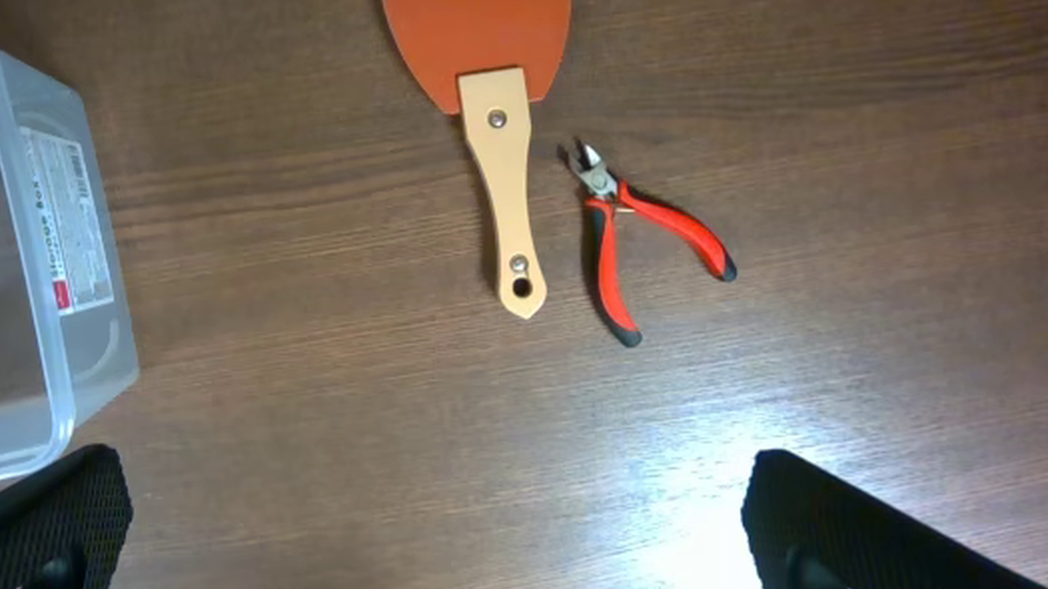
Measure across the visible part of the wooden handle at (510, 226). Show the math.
Physical size: about 12.9 cm
Edge pixels: (490, 73), (523, 318)
Apparent size = sqrt((523 - 490)^2 + (318 - 73)^2) = 247 px
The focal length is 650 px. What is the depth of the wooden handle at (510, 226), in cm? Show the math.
Distance from the camera = focal length * physical size / apparent size = 650 * 12.9 / 247 = 33.9 cm
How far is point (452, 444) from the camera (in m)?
0.358
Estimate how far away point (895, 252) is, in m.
0.360
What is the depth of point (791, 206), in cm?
35.8
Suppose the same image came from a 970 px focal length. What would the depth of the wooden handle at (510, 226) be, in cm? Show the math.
Distance from the camera = focal length * physical size / apparent size = 970 * 12.9 / 247 = 50.7 cm
